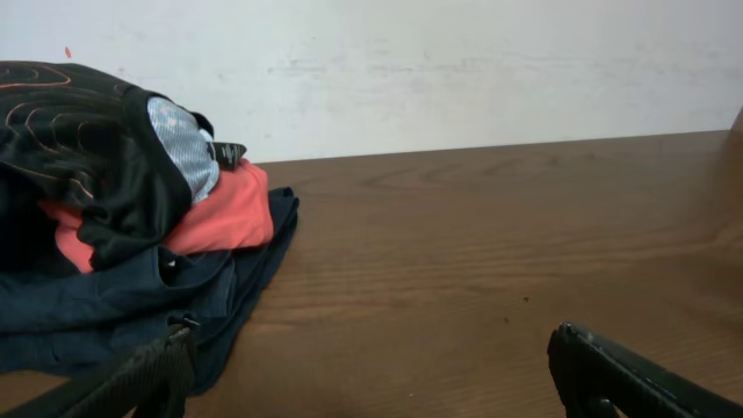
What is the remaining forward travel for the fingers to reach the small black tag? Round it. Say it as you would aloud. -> twenty-seven centimetres
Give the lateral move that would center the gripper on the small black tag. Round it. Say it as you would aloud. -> fourteen centimetres left
